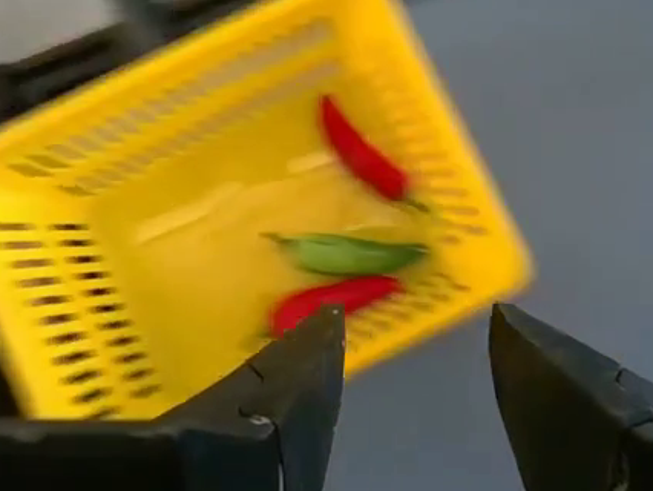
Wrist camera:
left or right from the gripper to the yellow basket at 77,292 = left
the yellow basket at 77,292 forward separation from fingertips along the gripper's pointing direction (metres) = 0.071
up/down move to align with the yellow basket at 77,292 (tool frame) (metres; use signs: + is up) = -0.026
